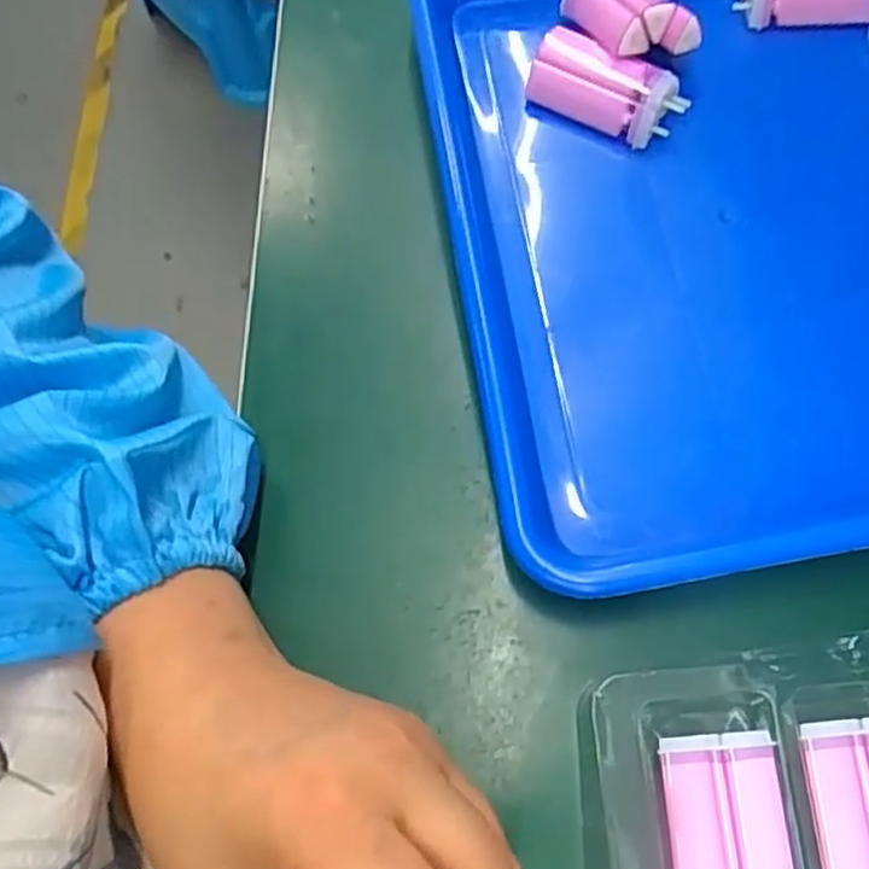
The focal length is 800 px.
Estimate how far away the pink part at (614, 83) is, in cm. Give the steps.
Opposite edges: (536, 46), (687, 110)
Real size ~ 7.5 cm
Apparent size = sqrt((687 - 536)**2 + (110 - 46)**2) = 164 px
Depth = focal length * real size / apparent size = 800 * 7.5 / 164 = 36.6 cm
